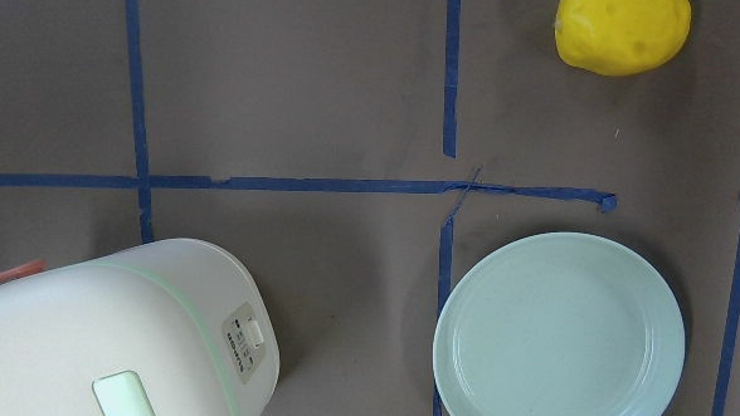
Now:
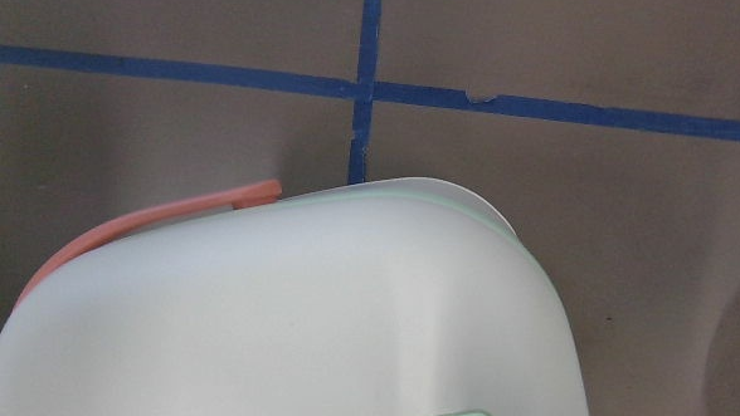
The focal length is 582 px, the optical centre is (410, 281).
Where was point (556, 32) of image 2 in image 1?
[260, 134]
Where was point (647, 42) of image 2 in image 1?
[318, 136]
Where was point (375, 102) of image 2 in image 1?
[152, 189]
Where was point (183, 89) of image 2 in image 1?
[20, 192]
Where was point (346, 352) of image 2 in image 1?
[60, 348]
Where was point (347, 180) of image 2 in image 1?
[141, 242]
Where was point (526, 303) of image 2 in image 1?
[154, 313]
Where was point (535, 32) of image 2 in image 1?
[247, 135]
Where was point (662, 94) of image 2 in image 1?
[335, 168]
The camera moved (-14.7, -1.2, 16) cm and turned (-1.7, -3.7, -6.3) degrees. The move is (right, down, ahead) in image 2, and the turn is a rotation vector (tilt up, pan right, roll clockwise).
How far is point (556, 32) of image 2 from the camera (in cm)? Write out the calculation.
In image 1: (260, 134)
Lens distortion: small
Corrected for the turn = (260, 134) rotated by (1.7, 3.7, 6.3) degrees = (316, 104)
Shift in x = 316 - 556 = -240 px
Pixels from centre = 316 - 410 = -94 px
Depth = (focal length · move right - pixels from centre · move ahead) / shift = (582 · (-14.7) - (-94) · 16) / (-240) = (-8555.4 - (-1504)) / (-240) = -7051.4 / (-240) = 29.4 cm
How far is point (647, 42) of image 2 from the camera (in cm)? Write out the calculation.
In image 1: (318, 136)
Lens distortion: small
Corrected for the turn = (318, 136) rotated by (1.7, 3.7, 6.3) degrees = (373, 111)
Shift in x = 373 - 647 = -274 px
Pixels from centre = 373 - 410 = -37 px
Depth = (focal length · move right - pixels from centre · move ahead) / shift = (582 · (-14.7) - (-37) · 16) / (-274) = (-8555.4 - (-592)) / (-274) = -7963.4 / (-274) = 29.1 cm
